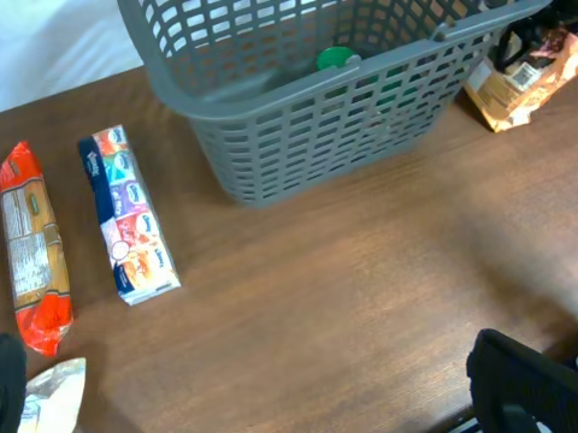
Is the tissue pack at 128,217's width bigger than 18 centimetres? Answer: No.
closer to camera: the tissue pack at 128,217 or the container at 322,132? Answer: The container.
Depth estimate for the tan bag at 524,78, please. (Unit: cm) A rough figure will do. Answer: Approx. 57 centimetres.
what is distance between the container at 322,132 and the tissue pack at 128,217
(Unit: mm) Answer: Approx. 286 millimetres.
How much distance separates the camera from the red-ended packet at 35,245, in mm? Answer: Approx. 534 millimetres.
